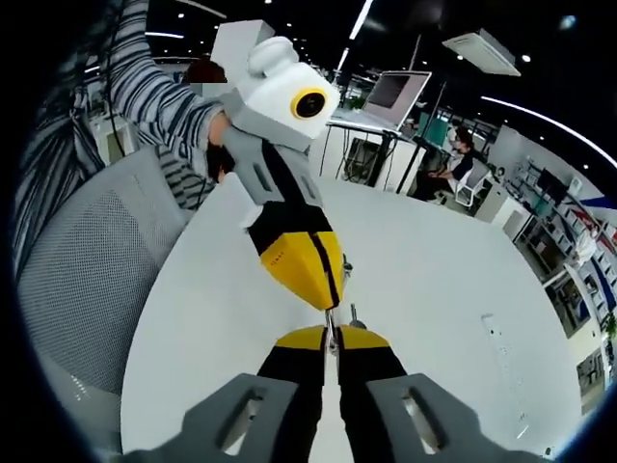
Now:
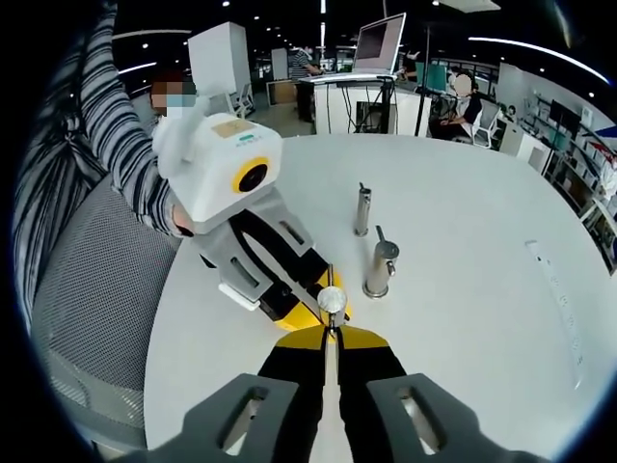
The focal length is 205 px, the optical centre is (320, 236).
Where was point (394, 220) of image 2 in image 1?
[362, 283]
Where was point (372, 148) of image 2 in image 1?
[357, 197]
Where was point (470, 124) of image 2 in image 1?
[457, 181]
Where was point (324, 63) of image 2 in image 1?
hidden
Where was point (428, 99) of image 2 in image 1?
[422, 151]
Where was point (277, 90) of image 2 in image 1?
hidden
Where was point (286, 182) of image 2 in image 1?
hidden
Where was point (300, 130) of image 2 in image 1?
hidden
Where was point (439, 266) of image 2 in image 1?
[392, 332]
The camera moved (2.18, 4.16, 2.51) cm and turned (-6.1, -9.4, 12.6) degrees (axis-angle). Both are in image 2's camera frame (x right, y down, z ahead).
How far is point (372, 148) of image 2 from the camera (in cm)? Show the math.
In image 1: (357, 197)
Lens distortion: too large to triangulate
Depth ≈ 44.3 cm
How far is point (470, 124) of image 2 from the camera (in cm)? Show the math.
In image 1: (457, 181)
Lens distortion: too large to triangulate
Depth ≈ 155.3 cm
